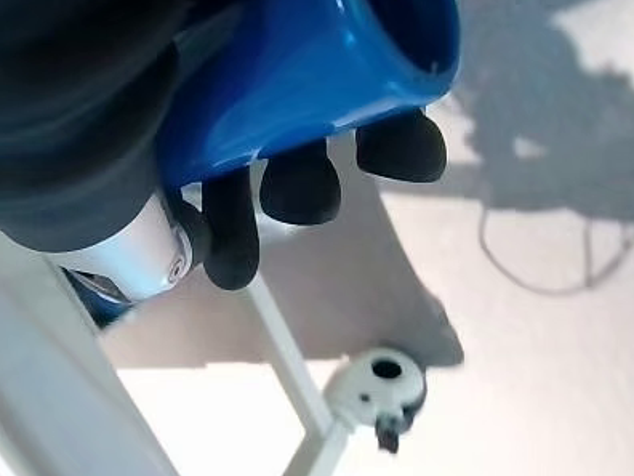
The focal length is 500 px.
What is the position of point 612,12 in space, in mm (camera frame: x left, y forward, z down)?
(-269, 517, -209)

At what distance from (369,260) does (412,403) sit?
228 millimetres

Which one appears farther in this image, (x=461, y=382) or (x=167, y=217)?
(x=461, y=382)

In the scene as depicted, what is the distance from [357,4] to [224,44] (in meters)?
0.029

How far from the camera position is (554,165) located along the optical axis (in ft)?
1.977

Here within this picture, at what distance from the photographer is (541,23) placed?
54.1 centimetres

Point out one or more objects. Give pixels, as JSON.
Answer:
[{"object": "bed caster", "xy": [378, 385]}]

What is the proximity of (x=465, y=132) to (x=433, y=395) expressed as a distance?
39.5 cm

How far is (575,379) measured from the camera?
708 mm

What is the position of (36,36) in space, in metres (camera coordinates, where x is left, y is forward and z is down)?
(0.029, 0.049, -0.021)

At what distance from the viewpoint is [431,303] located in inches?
28.60

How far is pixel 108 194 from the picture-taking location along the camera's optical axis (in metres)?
0.080

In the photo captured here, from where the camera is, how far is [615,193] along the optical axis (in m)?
0.596

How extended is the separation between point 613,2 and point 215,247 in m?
0.522

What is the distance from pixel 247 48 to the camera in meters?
0.090

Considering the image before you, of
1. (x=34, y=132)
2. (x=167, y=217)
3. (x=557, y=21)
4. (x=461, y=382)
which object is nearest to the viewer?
(x=34, y=132)

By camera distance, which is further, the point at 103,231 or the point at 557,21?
the point at 557,21

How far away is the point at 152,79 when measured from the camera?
0.071 m
